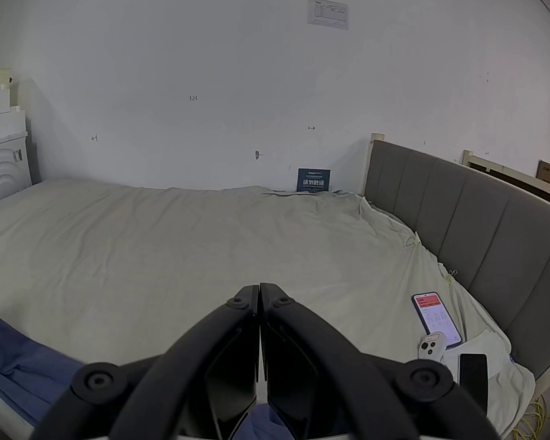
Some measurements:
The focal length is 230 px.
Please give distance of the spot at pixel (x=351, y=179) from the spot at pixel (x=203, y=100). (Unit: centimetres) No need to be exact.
approx. 89 cm
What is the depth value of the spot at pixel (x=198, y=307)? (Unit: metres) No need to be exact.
approx. 0.45 m
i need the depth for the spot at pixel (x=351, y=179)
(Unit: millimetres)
approx. 1221 mm
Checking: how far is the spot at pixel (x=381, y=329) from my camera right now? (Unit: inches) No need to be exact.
approx. 16 in
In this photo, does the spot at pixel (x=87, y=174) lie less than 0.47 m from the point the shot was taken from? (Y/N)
N
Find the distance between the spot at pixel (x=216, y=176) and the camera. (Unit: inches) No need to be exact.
approx. 46 in
